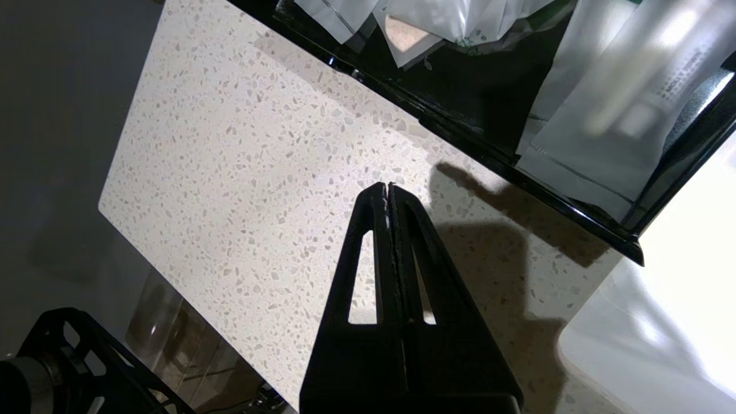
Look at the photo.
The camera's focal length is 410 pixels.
Operator: how far away is the spot at pixel x=530, y=289 from the camera in this shot
1: 9.5 cm
2: 19.2 cm
3: 38.8 cm
4: 4.7 cm
Robot: 2
Operator: Please tell me the depth of the spot at pixel x=635, y=404 as seen from the camera.
1: 18.5 cm
2: 31.8 cm
Robot: 1
Operator: From the camera, how far is the spot at pixel x=462, y=95?
1: 18.3 cm
2: 31.3 cm
Robot: 1
Operator: Can you tell me which is farther away, the spot at pixel x=561, y=307 or the spot at pixel x=616, y=129?
1: the spot at pixel x=616, y=129
2: the spot at pixel x=561, y=307
Robot: 2
